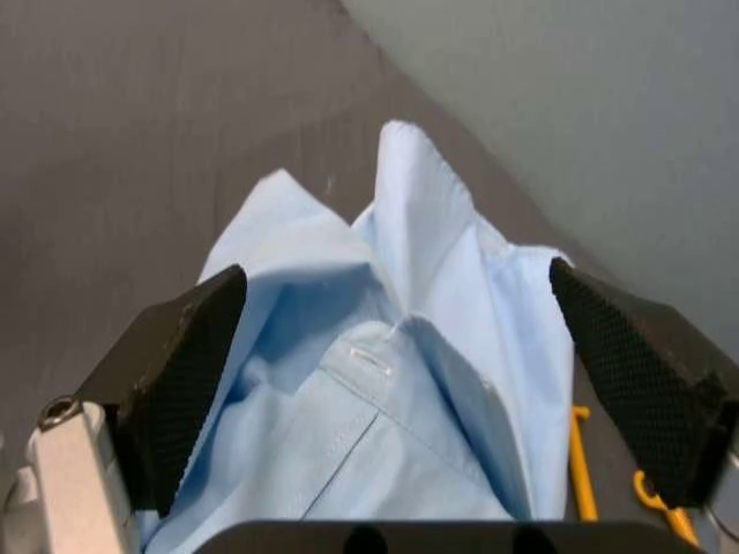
Is distance camera to point (460,305) smaller than 5.7 in? Answer yes or no.

No.

How distant is point (404,176) from point (460,305)? No need to be exact.

Roughly 3 in.

Give the depth of point (537,438) relative to the camera. No need to be exact.

Roughly 10 in.

Under 30 in from the camera, point (467,253)? Answer yes or no.

Yes.

How far away does point (524,276) sit from the point where this was shot? No need to be exact.

Roughly 12 in.

Point (524,276) and point (579,419): distance? No need to be exact.

Roughly 4 in.

